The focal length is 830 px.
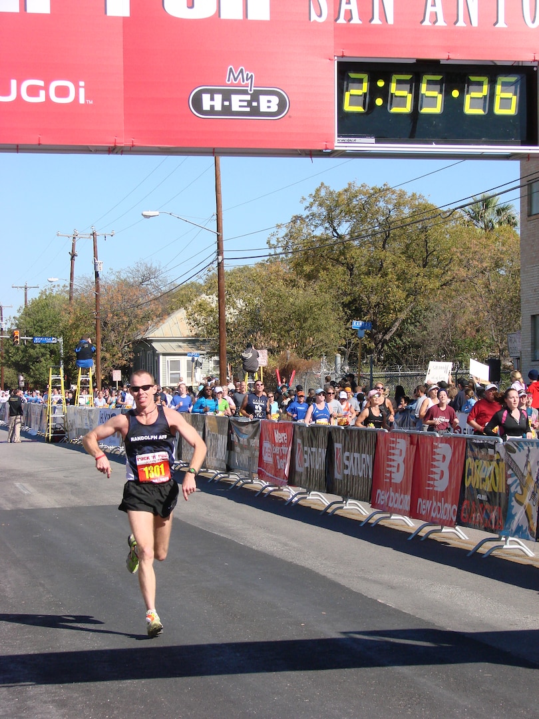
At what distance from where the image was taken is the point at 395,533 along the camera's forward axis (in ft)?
33.8

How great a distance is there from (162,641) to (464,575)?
3409mm

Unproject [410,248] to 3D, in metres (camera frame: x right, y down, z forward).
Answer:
(7.55, -5.95, 44.38)

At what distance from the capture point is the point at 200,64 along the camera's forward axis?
7453 mm

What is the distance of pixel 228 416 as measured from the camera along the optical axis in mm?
16453

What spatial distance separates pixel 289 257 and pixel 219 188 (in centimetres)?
2011

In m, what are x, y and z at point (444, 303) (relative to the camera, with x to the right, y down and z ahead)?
(9.37, -3.02, 44.34)

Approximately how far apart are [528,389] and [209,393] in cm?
782

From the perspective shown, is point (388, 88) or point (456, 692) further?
point (388, 88)

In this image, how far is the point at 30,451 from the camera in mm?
24625

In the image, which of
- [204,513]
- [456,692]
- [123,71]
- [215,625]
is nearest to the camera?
[456,692]

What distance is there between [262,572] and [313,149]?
4097 millimetres

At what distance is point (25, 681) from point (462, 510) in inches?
219

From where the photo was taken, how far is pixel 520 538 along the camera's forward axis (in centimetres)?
846

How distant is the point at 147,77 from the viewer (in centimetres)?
746

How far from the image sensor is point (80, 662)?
17.8 feet

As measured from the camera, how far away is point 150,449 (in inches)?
246

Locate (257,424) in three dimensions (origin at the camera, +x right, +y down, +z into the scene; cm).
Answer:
(-21, 115, 1470)

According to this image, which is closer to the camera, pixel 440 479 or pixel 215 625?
pixel 215 625

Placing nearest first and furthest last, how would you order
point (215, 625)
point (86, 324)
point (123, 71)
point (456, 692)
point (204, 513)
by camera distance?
point (456, 692) → point (215, 625) → point (123, 71) → point (204, 513) → point (86, 324)

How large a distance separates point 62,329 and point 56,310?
14.4 metres

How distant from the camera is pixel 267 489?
1428cm

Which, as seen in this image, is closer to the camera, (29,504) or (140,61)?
(140,61)
